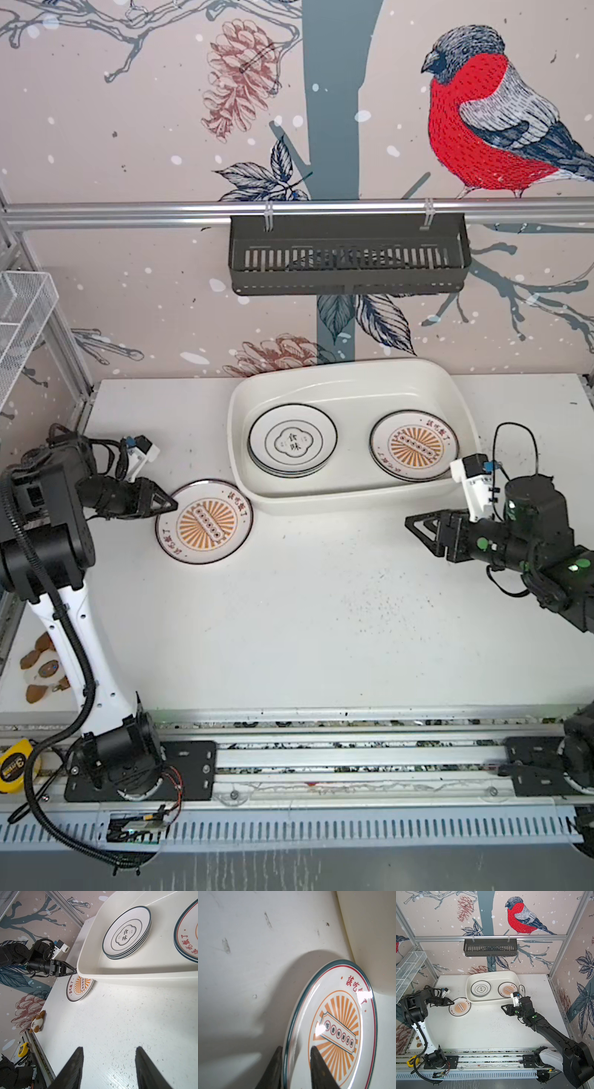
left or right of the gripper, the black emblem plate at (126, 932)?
right
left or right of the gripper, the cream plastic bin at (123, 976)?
right
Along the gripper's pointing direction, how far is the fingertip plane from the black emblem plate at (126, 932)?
351 mm
